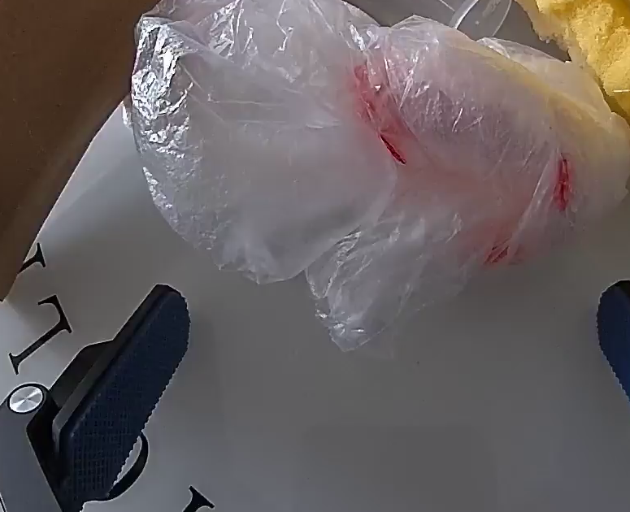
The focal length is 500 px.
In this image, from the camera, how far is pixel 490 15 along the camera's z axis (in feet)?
0.402

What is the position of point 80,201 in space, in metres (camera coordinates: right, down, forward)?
(-0.071, -0.014, 0.140)

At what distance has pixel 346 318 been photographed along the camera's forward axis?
97 mm

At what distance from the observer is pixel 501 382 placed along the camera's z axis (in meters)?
0.104

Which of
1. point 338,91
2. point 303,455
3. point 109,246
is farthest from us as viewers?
point 109,246

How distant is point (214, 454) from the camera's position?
10.6 centimetres

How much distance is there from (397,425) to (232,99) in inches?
2.92

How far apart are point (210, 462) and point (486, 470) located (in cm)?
6.0

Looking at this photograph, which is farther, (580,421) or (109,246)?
(109,246)

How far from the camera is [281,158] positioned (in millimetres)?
85

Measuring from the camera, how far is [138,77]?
9.2 cm

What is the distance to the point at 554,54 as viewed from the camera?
13.7cm

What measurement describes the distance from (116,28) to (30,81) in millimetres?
25

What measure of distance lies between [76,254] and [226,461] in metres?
0.070

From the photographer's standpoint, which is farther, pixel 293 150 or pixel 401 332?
pixel 401 332

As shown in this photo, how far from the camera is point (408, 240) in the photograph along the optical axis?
88 mm

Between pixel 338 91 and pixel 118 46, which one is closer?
pixel 338 91

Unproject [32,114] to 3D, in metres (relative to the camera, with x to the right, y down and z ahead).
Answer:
(-0.068, -0.029, 0.102)

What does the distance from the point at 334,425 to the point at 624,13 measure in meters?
0.116

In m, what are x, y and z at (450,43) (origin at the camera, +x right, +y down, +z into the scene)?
(0.024, -0.037, 0.080)

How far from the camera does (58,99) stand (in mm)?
104

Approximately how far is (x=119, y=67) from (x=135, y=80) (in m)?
0.024

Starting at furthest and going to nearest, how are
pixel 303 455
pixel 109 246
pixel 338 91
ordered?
pixel 109 246 → pixel 303 455 → pixel 338 91
